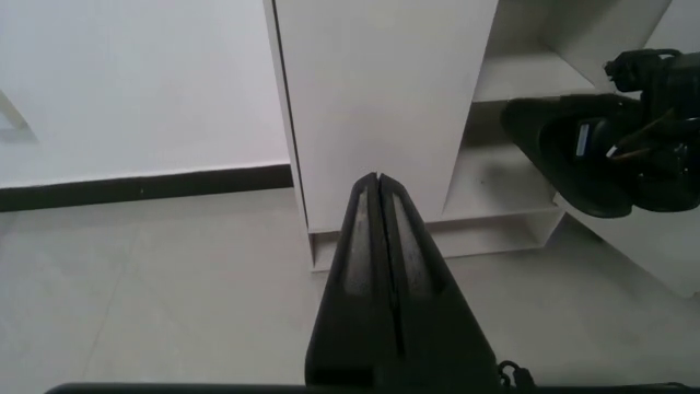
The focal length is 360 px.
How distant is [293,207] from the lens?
76.3cm

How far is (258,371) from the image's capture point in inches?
22.45

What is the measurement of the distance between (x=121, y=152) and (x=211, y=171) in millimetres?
170

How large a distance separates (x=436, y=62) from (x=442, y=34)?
32 mm

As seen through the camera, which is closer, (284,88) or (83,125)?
(284,88)

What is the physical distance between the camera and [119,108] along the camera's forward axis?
64.1 cm

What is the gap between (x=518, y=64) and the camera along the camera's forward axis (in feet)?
1.894

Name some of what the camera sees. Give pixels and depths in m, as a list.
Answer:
- floor [164,286]: 0.660 m

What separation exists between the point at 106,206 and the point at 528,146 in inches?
31.94

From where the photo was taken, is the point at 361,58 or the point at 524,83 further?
the point at 524,83

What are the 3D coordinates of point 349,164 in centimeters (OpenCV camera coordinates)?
(-0.1, -5.0, 49.5)

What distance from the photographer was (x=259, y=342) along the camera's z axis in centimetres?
59.9

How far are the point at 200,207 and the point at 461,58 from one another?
1.950 ft

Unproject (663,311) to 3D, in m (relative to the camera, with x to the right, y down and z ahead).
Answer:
(0.575, 0.203, 0.654)

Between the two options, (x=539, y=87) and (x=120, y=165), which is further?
(x=120, y=165)

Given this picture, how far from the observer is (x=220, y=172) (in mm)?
745

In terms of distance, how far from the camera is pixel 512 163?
0.702 metres

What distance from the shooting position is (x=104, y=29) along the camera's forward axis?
0.556 m
